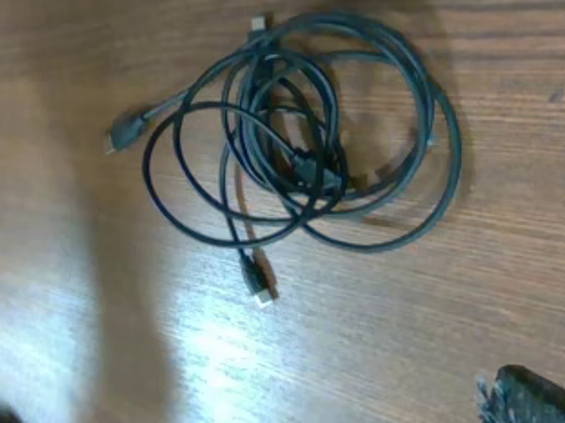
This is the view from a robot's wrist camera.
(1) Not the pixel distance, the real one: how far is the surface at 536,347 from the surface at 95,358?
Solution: 300 mm
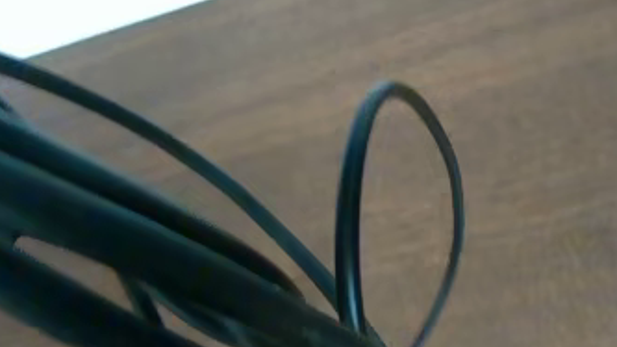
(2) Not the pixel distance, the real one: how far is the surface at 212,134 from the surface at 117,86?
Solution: 101 mm
